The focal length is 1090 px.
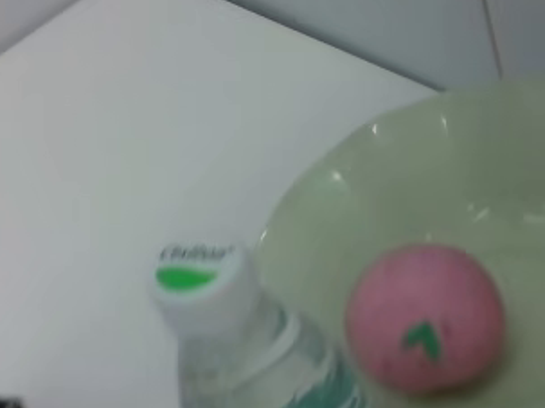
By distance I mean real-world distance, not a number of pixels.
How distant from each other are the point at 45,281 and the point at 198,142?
0.418 feet

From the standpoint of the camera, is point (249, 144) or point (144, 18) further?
point (144, 18)

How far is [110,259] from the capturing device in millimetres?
624

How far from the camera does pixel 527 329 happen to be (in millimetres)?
484

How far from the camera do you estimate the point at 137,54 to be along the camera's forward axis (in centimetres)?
77.8

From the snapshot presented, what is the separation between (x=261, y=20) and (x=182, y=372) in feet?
1.483

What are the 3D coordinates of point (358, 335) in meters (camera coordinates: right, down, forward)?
(0.037, 0.056, 0.461)

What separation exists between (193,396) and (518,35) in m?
0.283

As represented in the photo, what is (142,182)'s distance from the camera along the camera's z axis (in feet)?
2.187

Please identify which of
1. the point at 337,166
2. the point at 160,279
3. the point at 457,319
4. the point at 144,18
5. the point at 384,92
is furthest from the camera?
the point at 144,18

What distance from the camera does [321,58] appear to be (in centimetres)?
69.9

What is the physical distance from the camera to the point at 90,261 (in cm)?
62.9

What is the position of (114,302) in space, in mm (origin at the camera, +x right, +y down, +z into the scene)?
(-86, 54, 596)

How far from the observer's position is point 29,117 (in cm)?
76.2

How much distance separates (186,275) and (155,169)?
36.0 centimetres

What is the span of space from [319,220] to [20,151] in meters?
0.292

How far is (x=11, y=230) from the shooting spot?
26.59 inches

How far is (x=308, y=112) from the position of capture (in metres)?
0.663

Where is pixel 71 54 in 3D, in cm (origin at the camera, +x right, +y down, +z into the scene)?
(-14.7, -10.9, 80.6)

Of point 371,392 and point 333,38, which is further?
point 333,38

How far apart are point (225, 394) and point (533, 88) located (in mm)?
252

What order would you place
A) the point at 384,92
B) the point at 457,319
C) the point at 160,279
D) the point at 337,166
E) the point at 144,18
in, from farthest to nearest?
the point at 144,18
the point at 384,92
the point at 337,166
the point at 457,319
the point at 160,279
